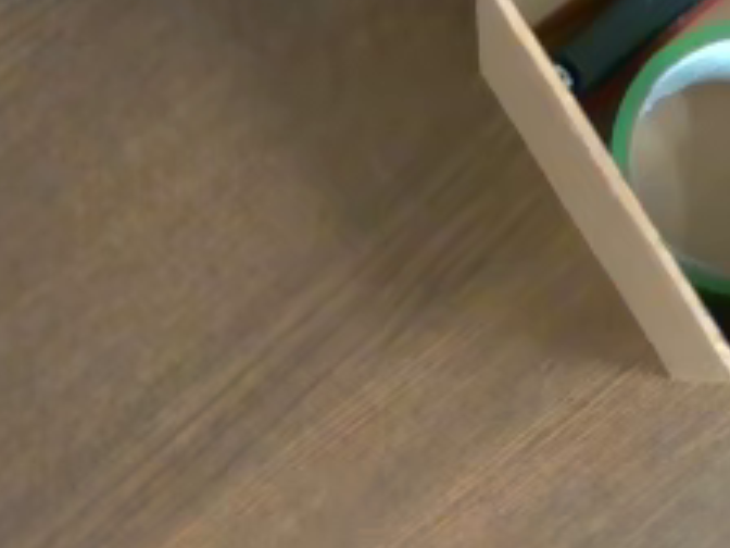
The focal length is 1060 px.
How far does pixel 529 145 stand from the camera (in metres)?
0.39

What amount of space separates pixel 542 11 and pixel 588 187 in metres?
0.09

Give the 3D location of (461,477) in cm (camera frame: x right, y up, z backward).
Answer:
(3.5, -7.4, -38.1)

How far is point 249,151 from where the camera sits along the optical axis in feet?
1.32

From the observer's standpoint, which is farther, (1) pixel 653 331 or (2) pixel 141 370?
(2) pixel 141 370

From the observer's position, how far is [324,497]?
387 millimetres

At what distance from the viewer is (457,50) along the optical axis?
0.40 m

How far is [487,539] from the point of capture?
1.239 feet

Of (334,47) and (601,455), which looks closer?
(601,455)

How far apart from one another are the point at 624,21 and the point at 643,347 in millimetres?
115

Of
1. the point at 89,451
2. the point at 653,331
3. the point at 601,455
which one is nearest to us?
the point at 653,331

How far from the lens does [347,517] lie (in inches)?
15.18

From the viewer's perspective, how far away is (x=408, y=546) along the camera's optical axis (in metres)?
0.38

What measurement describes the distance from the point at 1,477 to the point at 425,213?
18.4 centimetres

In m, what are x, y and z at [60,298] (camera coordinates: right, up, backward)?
(-0.111, -0.010, -0.407)

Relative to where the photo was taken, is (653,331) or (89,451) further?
(89,451)

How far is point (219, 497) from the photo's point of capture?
39.3 cm

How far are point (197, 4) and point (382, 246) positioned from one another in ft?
0.38

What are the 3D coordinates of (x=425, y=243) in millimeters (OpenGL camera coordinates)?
(23, 11, -390)

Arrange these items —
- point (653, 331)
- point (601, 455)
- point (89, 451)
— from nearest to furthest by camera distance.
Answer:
point (653, 331) → point (601, 455) → point (89, 451)

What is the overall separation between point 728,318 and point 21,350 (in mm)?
259

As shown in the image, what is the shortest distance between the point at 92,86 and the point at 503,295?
17.2 cm

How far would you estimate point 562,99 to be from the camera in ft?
0.89
